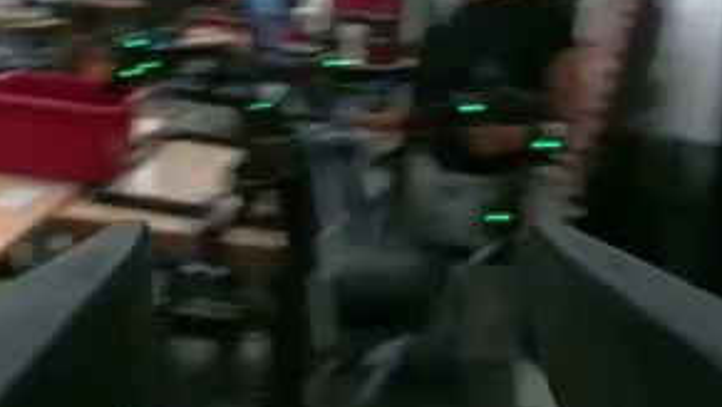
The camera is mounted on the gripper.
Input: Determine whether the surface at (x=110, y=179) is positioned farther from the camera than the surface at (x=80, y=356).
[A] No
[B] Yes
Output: [B] Yes
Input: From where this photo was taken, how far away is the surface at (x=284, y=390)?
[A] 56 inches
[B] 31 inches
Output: [B] 31 inches
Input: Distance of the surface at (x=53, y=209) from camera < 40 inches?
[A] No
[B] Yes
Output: [A] No
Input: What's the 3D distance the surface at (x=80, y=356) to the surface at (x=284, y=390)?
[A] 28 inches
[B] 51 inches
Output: [A] 28 inches
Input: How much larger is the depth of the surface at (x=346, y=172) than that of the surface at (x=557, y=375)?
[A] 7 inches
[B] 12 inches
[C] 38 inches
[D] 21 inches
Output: [D] 21 inches
